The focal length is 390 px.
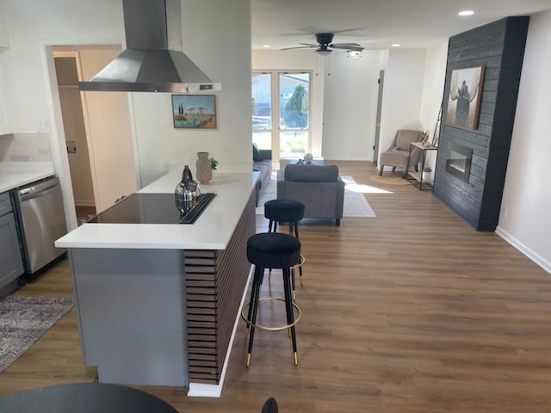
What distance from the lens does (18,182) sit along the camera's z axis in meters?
3.56

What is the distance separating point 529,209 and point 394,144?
4.44 m

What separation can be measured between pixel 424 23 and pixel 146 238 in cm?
463

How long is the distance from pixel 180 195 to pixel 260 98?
262 inches

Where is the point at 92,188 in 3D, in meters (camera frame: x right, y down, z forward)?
(-2.78, -0.28, 6.00)

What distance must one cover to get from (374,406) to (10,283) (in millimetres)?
3279

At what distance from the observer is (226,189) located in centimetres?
328

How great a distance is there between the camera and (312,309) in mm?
3330

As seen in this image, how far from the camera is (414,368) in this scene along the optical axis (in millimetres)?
2619

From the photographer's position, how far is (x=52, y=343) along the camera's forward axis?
2.85 m

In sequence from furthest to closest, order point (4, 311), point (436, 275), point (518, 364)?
1. point (436, 275)
2. point (4, 311)
3. point (518, 364)

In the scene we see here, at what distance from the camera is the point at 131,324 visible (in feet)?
7.72

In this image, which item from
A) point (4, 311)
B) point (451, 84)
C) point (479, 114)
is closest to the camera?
point (4, 311)

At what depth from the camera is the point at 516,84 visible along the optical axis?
462cm

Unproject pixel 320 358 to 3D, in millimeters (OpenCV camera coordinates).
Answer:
(310, 1044, 2709)

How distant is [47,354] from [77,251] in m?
1.02

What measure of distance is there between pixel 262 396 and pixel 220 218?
111cm

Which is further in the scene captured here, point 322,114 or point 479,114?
point 322,114

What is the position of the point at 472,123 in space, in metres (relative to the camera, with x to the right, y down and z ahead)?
(2.65, -1.12, 5.31)

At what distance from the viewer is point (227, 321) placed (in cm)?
264

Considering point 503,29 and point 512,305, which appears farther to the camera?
point 503,29

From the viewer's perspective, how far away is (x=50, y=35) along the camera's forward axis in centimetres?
384

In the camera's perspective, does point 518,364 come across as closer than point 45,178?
Yes
